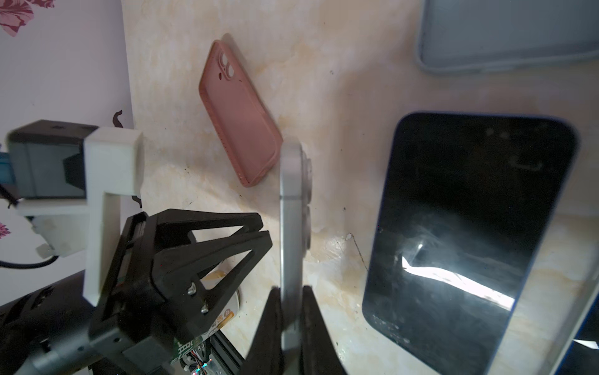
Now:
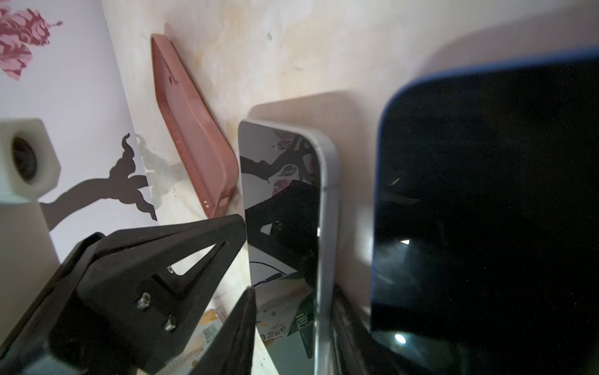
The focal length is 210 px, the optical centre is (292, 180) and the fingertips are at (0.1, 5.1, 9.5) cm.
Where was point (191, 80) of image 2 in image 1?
[248, 81]
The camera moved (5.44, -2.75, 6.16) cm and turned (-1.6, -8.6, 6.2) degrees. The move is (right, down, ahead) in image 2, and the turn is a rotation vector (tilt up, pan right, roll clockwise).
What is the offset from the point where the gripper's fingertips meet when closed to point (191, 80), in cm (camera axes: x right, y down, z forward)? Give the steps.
Match in image 1: (248, 81)
Lens distortion: small
With the camera's turn undone = (248, 81) rotated by (1.6, 8.6, -6.2) degrees = (269, 80)
Disparity in x = 269 - 191 = 78 px
Pixels from centre = 269 - 292 = -23 px
Depth = (focal length * move right - pixels from centre * move ahead) / disparity = (210 * 5.44 - (-23) * 6.16) / 78 = (1142.4 - (-141.68)) / 78 = 1284.08 / 78 = 16.5 cm
Right of the camera ~ -7.9 cm
Down from the camera ~ -7.3 cm
From the fingertips = (right, down, depth) - fingertips = (-7.9, -7.3, 16.5) - (0.1, 5.1, 9.5) = (-8.0, -12.4, 7.0) cm
If I closed now, would that point be between the fingertips? no
